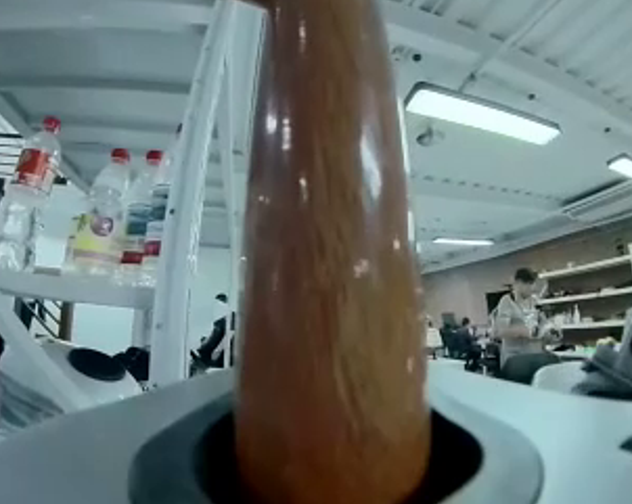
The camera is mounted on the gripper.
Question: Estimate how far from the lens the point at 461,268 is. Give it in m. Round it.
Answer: Approx. 5.86 m

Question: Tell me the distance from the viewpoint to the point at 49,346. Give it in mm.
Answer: Approx. 778 mm

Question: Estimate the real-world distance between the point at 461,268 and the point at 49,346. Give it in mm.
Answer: Approx. 6243 mm

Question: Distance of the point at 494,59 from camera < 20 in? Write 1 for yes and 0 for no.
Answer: 0

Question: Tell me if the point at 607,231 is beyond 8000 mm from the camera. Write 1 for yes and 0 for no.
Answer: 0

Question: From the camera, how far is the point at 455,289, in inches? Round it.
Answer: Approx. 230 in

